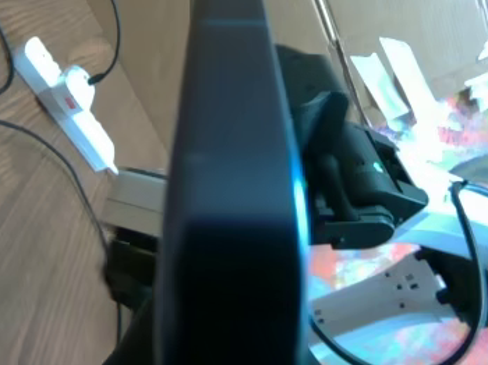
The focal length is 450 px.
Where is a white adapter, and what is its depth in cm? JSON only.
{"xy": [62, 88], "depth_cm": 56.7}
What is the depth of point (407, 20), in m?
0.927
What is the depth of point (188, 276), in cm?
4.7
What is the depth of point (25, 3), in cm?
66.0
